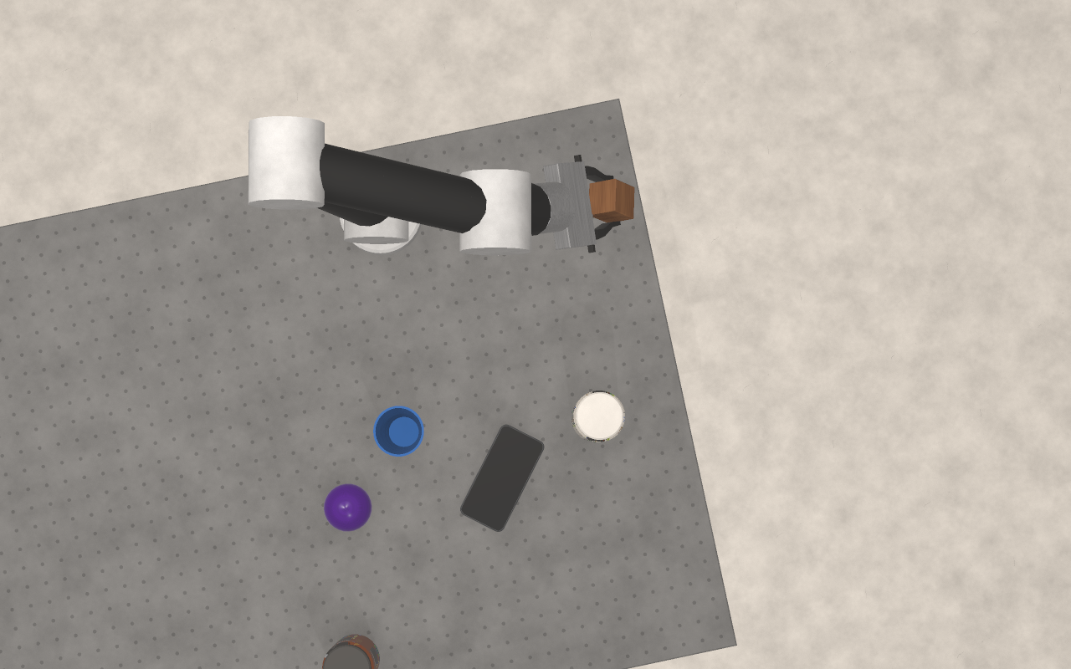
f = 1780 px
The jar near (x=598, y=416) lies at roughly two hundred thirty-seven centimetres from the camera.
The camera is separated from the cube near (x=612, y=201) by two hundred thirty-eight centimetres.
The phone near (x=502, y=477) lies at roughly two hundred fifty-one centimetres from the camera.
When pixel (x=848, y=79) and pixel (x=346, y=239) are compared by camera distance, the farther is pixel (x=848, y=79).
